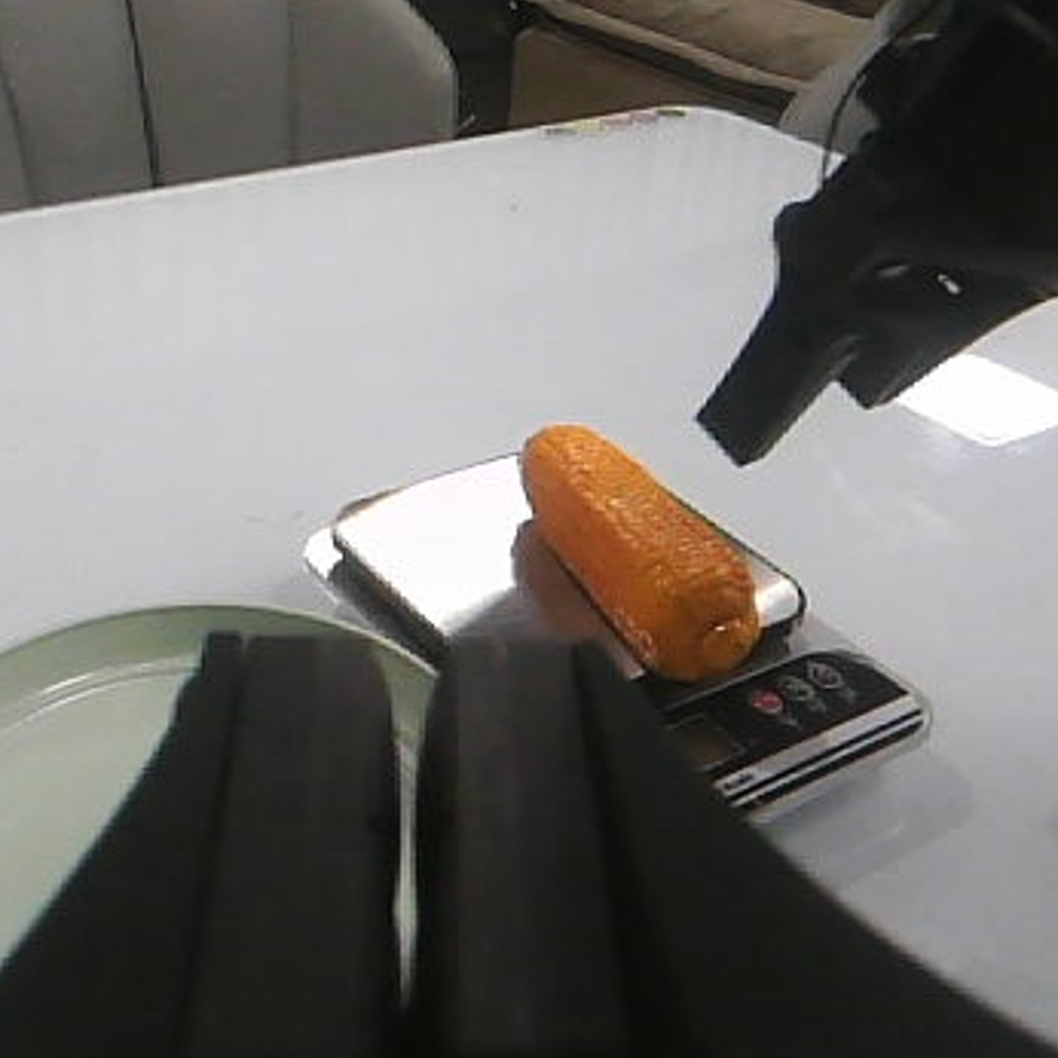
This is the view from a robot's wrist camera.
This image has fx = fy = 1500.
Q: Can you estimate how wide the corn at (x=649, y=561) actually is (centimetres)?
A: Around 4.4 cm
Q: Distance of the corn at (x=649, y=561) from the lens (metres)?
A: Around 0.494 m
